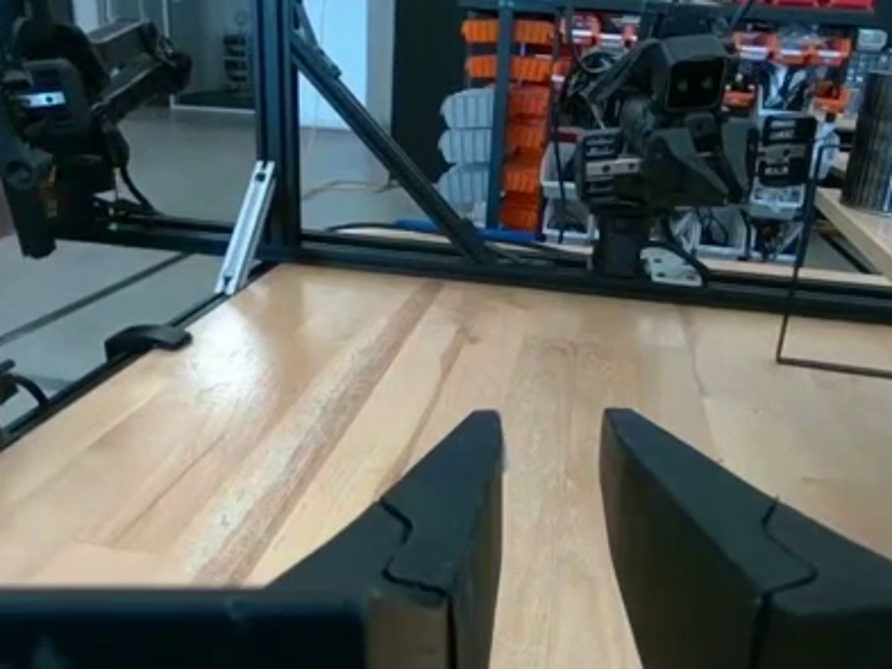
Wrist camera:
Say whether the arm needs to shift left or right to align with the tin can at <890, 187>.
For the tin can at <890, 187>, it's right.
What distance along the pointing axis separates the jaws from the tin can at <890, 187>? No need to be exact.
Around 369 millimeters forward.
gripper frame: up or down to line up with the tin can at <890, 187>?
Shift down.
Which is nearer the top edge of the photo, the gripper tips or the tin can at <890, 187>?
The tin can at <890, 187> is nearer the top of the photo than the gripper tips.
